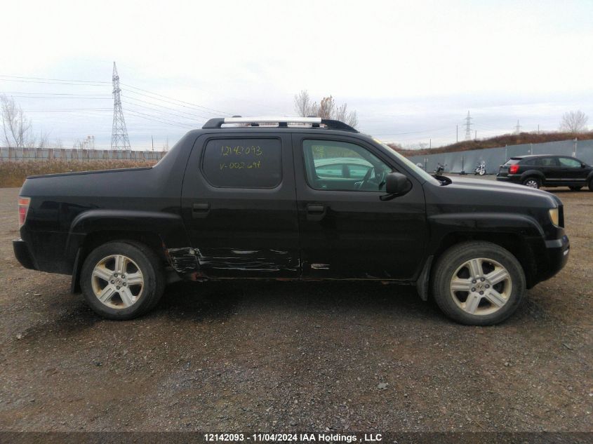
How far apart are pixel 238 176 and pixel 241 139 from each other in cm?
36

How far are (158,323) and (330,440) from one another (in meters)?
2.05

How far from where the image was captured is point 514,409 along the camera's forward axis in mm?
2275

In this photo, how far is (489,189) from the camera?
3.46 metres

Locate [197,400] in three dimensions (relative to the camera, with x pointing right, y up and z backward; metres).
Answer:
(-0.62, -1.11, -2.39)

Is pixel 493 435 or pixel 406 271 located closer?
pixel 493 435

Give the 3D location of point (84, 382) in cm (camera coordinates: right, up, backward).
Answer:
(-143, -109, -259)

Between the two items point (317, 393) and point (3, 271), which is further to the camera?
point (3, 271)

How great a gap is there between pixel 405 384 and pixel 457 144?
211ft

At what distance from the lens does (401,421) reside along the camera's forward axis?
86.1 inches

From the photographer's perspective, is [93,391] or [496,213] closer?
[93,391]

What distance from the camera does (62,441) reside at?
2033mm

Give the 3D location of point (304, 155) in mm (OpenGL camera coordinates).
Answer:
(70, 603, -3467)

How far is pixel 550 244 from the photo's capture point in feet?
10.9

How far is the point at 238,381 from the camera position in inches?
102

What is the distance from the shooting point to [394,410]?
7.47ft

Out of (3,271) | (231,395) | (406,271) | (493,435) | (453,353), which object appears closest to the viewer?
(493,435)

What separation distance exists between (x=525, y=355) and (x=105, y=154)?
162 feet

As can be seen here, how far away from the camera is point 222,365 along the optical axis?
109 inches

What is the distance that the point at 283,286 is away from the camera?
173 inches

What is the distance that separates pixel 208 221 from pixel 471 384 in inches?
93.8

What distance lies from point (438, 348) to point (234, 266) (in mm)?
1844

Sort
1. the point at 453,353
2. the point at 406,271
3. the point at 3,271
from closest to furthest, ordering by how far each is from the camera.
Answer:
the point at 453,353 → the point at 406,271 → the point at 3,271
